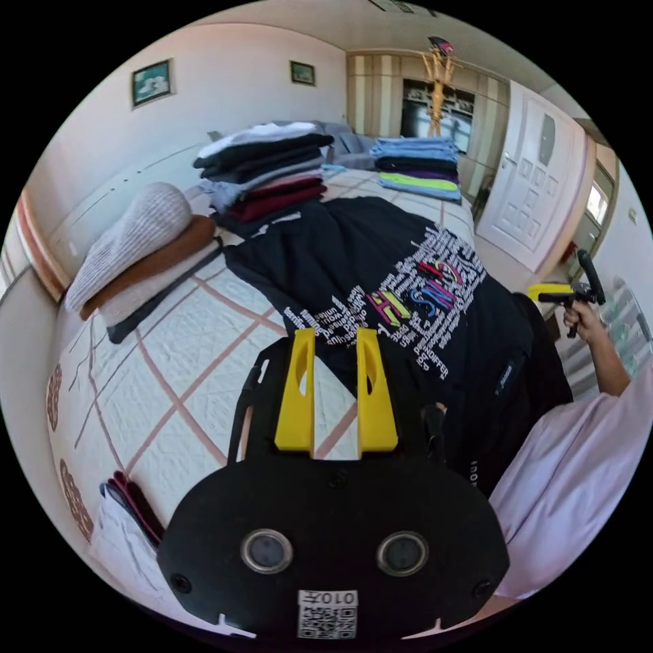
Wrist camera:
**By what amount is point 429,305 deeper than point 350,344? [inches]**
2.3 in

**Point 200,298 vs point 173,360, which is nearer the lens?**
point 173,360

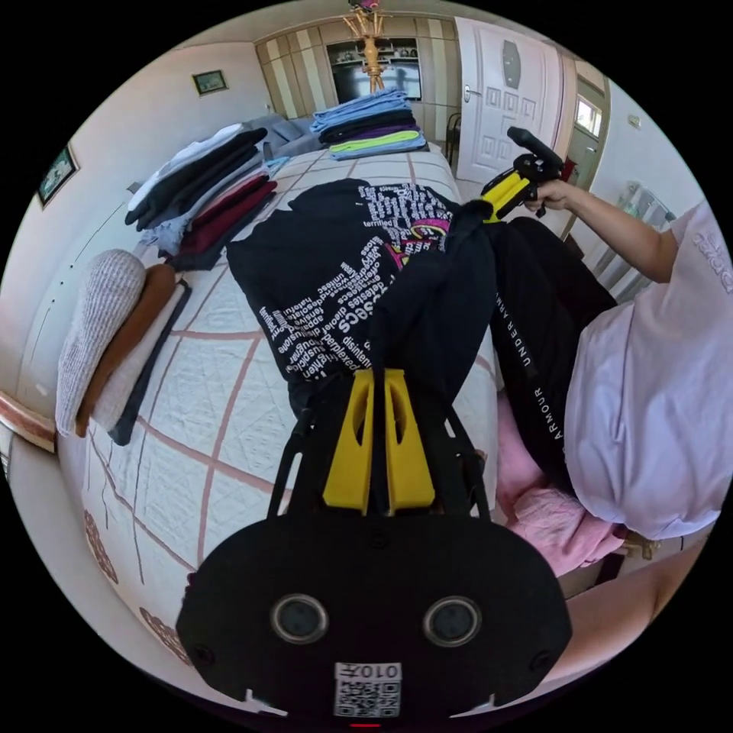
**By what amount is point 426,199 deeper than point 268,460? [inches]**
5.6 in

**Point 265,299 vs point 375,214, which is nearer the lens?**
point 265,299

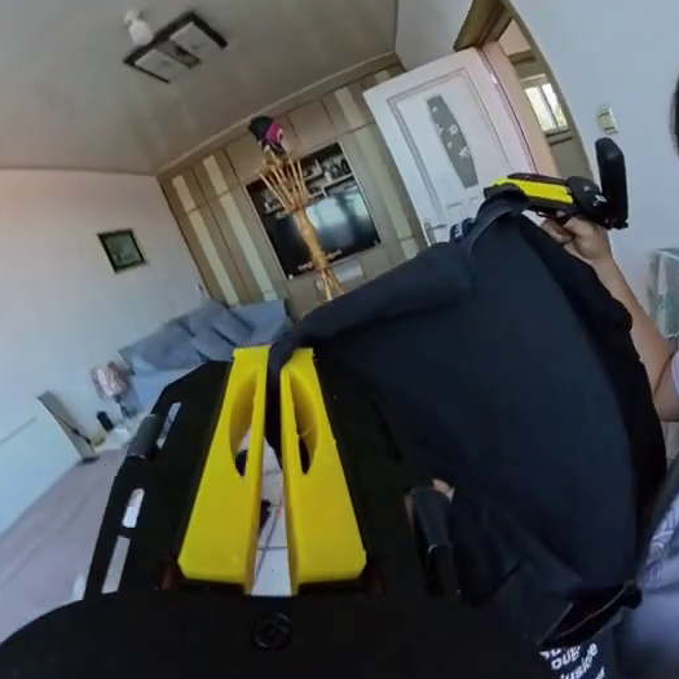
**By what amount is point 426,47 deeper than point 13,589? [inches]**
79.4 in

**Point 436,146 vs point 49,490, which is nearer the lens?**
point 49,490

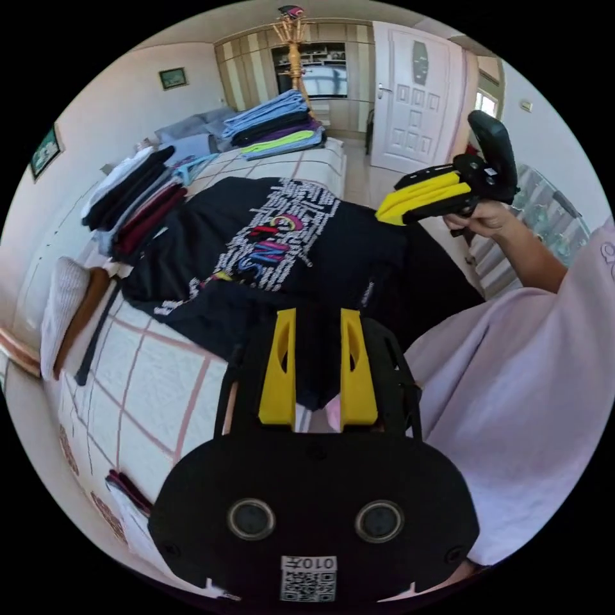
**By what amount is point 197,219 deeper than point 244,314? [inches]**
6.1 in

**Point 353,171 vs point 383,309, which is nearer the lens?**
point 383,309

